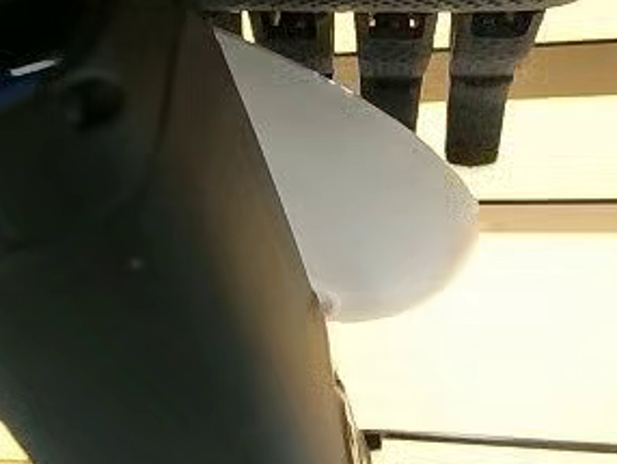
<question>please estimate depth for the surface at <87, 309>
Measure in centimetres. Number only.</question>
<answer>5.6</answer>
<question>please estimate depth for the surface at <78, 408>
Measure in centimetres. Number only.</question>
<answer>6.1</answer>
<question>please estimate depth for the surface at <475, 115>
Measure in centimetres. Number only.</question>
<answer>14.5</answer>
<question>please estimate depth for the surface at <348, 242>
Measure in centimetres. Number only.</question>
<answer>11.8</answer>
